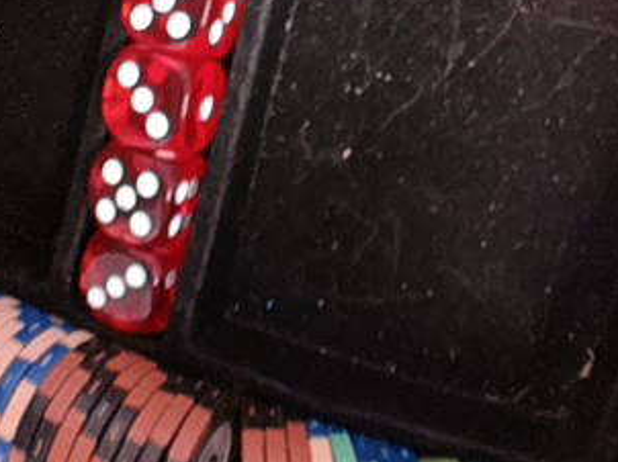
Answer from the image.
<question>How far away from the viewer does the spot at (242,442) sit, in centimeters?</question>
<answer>10.7 cm</answer>
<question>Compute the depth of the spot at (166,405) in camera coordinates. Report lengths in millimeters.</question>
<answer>110 mm</answer>
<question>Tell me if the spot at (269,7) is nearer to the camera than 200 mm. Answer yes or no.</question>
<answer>yes</answer>
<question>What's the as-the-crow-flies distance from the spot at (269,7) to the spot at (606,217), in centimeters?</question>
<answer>6.5 cm</answer>
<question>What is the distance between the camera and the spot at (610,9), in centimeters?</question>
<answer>10.0 cm</answer>
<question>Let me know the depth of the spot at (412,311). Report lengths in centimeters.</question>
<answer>12.1 cm</answer>
